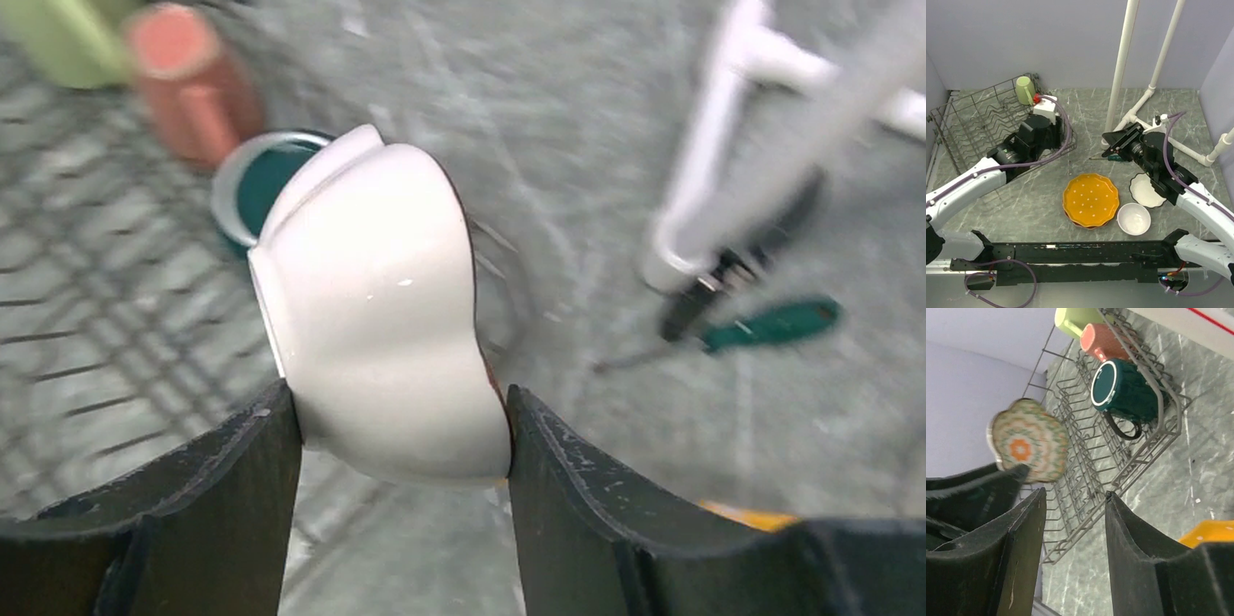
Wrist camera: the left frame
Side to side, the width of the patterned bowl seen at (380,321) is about 4.3 cm.
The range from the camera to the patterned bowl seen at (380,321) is 12.2 cm.
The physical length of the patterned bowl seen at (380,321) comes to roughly 7.4 cm.
